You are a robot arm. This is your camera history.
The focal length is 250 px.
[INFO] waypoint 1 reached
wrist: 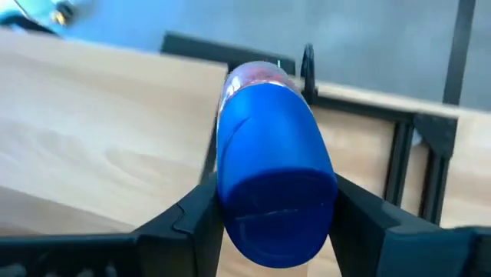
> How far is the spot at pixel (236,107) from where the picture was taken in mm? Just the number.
103
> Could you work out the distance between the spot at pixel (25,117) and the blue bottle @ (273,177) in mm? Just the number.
377
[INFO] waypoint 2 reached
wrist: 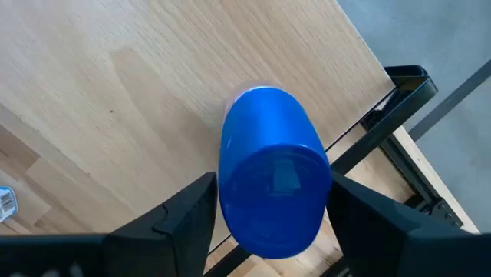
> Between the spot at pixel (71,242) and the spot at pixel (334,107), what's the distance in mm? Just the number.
166
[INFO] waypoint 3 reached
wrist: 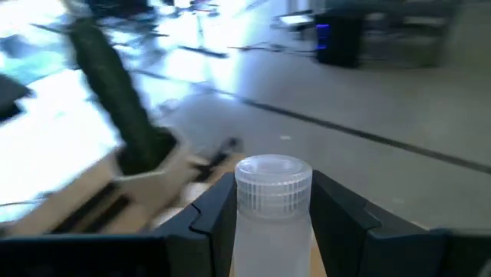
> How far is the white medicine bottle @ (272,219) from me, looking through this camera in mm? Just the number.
93
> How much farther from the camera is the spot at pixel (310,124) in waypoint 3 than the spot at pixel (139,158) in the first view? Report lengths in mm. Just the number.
1725
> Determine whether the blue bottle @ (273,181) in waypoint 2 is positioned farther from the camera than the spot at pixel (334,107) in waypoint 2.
no
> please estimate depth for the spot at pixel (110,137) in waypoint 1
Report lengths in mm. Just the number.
293
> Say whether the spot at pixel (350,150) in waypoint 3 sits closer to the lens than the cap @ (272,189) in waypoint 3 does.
no
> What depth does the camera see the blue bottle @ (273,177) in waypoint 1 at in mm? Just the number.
76
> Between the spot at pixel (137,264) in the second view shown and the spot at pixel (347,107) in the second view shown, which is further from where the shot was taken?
spot at pixel (347,107) in the second view shown
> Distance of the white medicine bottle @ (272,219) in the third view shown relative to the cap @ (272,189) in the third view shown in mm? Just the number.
13
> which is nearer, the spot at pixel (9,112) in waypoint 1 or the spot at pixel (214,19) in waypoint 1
spot at pixel (9,112) in waypoint 1
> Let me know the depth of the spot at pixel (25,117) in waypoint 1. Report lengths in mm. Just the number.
311
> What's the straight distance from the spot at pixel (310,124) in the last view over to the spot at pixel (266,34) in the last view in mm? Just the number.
2024
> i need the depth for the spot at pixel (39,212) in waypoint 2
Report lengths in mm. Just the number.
314
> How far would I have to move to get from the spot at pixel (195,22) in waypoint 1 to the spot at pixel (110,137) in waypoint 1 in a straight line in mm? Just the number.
1308
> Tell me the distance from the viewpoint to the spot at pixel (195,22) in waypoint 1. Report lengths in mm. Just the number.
1411
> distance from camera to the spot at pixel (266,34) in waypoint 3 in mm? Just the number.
3489
